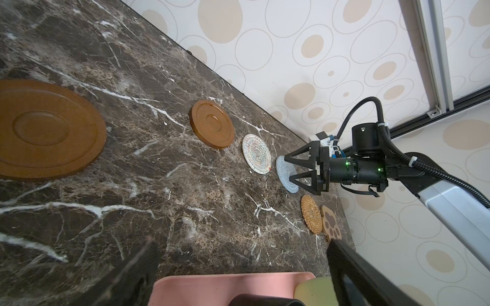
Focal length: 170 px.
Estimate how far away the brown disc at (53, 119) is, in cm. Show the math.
Actual size ≈ 11.0 cm
Endpoints: (53, 84), (53, 178)
Size in the image = 178 − 84 = 94 px
Depth = focal length × actual size / size in the image = 170 × 11.0 / 94 = 19.9 cm
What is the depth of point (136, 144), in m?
0.254
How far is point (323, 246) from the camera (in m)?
0.491
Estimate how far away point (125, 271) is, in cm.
7.0
